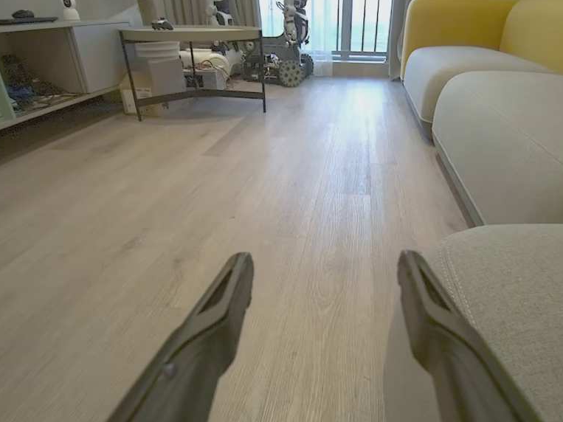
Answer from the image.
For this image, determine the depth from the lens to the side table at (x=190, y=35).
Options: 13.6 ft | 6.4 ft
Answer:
6.4 ft
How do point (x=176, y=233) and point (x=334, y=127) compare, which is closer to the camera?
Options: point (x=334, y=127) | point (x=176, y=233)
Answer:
point (x=176, y=233)
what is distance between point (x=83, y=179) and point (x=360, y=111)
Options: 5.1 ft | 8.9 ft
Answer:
5.1 ft
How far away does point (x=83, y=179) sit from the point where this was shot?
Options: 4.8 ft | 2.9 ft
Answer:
4.8 ft
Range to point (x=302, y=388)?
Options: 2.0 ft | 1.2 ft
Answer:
2.0 ft
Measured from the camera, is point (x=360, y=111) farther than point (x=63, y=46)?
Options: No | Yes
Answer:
Yes
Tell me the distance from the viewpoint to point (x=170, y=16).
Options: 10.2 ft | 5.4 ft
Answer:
10.2 ft
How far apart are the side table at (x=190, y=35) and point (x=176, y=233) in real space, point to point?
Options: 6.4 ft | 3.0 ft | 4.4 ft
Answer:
4.4 ft
